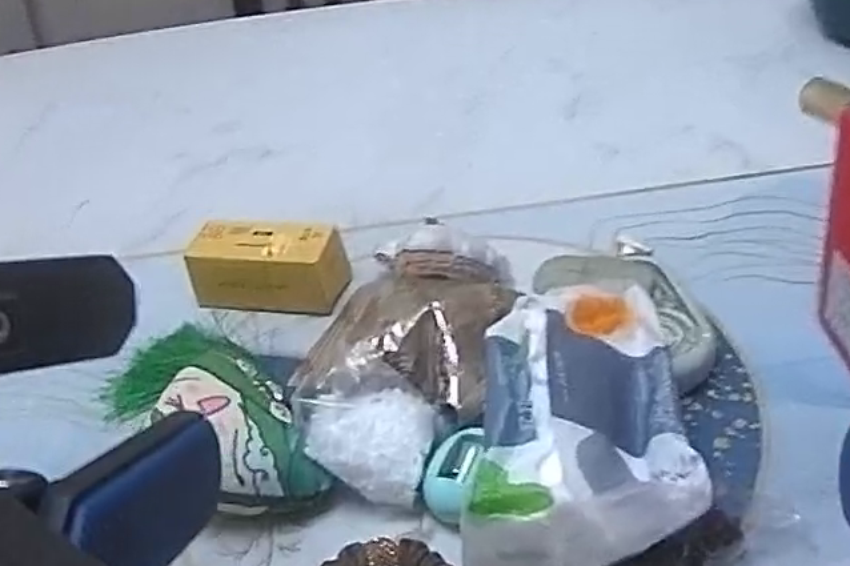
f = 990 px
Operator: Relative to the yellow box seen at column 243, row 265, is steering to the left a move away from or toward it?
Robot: Toward.
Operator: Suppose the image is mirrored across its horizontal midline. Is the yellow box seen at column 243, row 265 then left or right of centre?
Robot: Left.
